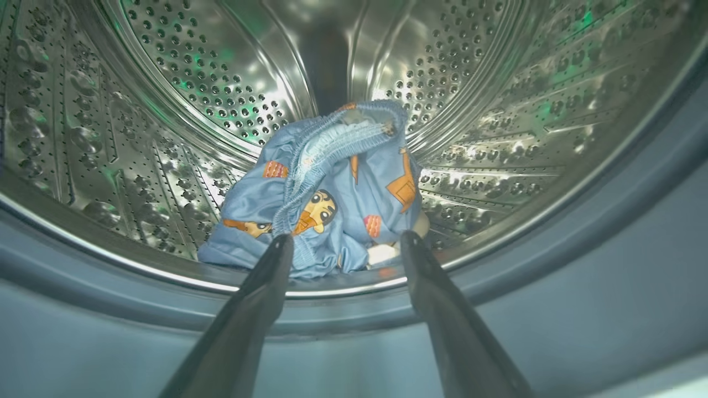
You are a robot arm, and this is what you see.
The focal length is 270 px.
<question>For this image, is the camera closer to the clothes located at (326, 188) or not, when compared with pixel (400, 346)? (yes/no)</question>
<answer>No</answer>
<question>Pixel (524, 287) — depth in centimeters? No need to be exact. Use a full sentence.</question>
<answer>From where the picture was taken, pixel (524, 287) is about 13 centimeters away.</answer>
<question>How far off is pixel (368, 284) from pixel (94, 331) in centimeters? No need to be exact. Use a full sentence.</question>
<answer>The segment joining pixel (94, 331) and pixel (368, 284) has a length of 14 centimeters.</answer>
